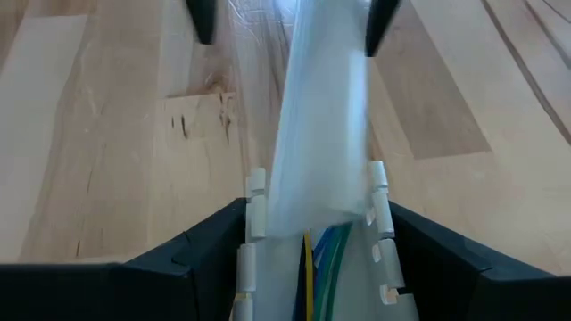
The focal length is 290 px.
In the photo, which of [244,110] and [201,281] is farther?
[244,110]

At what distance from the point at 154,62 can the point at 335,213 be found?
15.1cm

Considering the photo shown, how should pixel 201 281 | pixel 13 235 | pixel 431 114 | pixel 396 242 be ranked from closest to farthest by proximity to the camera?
pixel 201 281, pixel 396 242, pixel 13 235, pixel 431 114

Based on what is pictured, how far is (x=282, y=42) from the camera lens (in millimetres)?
184

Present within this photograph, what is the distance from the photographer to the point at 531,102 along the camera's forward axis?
0.169m

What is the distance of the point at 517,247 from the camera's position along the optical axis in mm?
129

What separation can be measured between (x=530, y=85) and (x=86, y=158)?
0.254 m

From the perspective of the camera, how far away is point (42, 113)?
6.02 inches

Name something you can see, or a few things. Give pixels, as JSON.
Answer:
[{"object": "cables", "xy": [323, 259]}]

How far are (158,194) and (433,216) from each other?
0.423 feet

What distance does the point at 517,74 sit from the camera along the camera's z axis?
178 mm

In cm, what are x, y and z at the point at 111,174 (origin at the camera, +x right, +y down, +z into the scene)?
(-8.5, 0.6, 13.8)

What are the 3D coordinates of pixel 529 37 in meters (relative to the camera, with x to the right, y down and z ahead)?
(0.164, -0.086, 0.194)

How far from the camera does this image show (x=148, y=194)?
13.4 centimetres

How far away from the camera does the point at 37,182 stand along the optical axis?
135 millimetres

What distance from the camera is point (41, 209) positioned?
0.129 meters

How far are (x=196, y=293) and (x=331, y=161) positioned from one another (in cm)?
5.1

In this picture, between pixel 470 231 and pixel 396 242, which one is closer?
pixel 396 242
